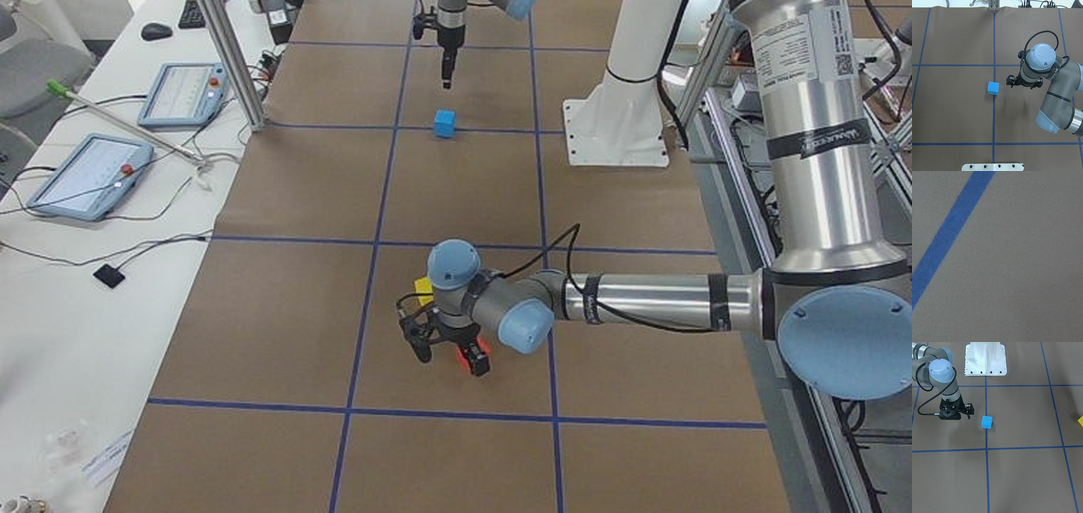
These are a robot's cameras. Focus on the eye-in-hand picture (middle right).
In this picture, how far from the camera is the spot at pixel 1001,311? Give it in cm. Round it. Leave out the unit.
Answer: 21
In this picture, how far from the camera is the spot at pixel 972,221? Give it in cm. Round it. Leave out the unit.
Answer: 21
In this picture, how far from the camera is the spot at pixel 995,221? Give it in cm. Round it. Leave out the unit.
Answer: 21
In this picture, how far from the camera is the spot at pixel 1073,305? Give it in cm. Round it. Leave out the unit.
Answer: 21
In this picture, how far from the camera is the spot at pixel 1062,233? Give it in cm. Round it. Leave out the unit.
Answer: 20
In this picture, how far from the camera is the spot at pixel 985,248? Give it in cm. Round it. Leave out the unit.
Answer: 21
